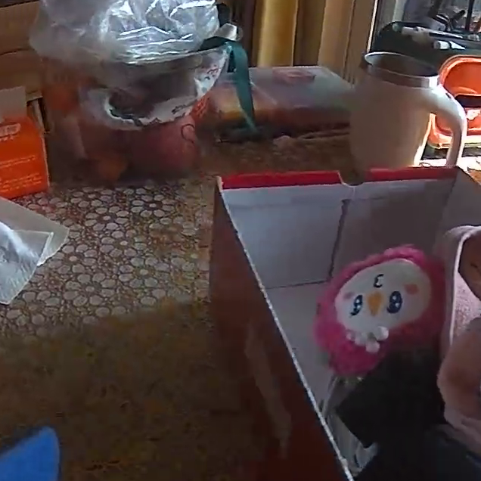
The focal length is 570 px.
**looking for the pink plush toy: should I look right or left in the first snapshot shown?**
Right.

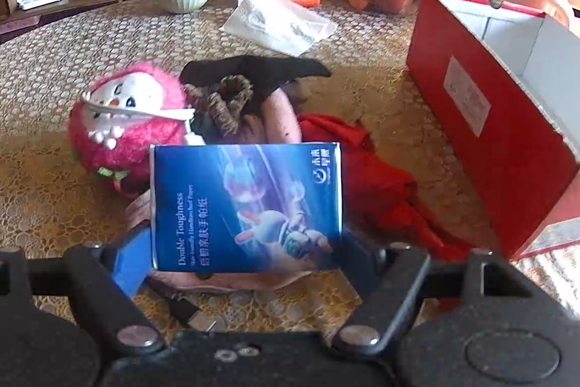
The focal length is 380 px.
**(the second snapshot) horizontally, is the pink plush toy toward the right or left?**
Left.

